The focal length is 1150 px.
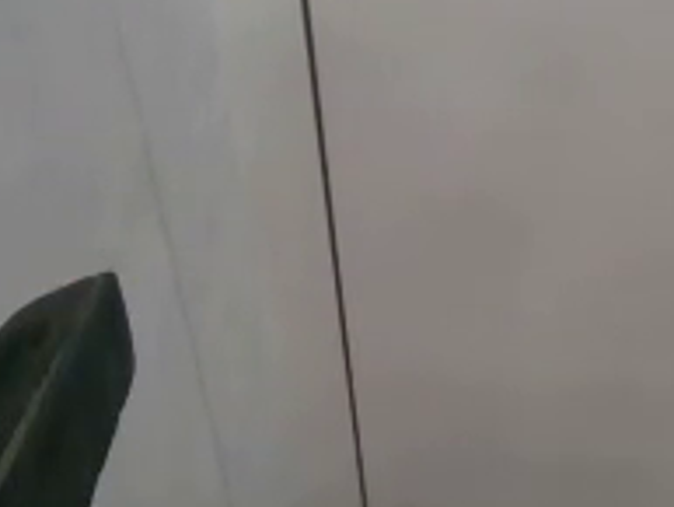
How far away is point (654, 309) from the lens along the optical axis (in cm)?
51.2

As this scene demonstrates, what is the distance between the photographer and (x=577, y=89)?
1.484 feet

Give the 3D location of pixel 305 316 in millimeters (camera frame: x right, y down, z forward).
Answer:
(-13, 31, 541)

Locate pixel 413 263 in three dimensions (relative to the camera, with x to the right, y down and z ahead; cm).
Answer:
(3.5, 0.6, 51.3)

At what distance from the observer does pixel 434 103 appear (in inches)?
18.33

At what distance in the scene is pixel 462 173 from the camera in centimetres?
48.3

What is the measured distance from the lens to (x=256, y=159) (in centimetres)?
49.2

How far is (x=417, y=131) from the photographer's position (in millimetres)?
474

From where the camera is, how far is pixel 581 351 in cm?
53.2

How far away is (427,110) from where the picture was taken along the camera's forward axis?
46.7cm

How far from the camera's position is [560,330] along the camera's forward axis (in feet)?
1.727
